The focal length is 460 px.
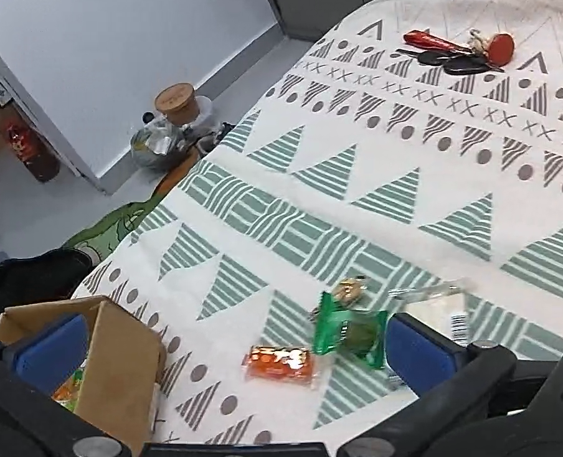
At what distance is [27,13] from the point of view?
3.493 ft

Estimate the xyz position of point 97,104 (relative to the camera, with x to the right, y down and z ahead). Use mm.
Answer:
(-568, -385, 1330)

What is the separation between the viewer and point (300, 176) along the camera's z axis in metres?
0.495

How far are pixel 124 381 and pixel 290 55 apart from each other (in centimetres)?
148.7

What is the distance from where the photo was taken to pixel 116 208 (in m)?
1.405

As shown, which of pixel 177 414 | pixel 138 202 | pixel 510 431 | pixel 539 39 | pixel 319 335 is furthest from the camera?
pixel 138 202

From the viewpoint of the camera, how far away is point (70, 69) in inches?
48.38

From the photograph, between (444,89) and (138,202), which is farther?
(138,202)

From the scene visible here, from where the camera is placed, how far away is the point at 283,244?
0.452m

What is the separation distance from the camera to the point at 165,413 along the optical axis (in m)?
0.378

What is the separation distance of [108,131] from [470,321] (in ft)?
4.367

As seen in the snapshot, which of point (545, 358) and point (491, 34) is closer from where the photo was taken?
point (545, 358)

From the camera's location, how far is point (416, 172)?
0.437 metres

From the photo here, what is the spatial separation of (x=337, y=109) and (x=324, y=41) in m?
0.176

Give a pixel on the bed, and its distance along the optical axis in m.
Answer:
(502, 192), 0.381 m

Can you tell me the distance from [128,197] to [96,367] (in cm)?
116.4

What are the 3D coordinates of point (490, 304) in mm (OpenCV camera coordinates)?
(159, 58, 325)

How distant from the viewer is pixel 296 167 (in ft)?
1.665
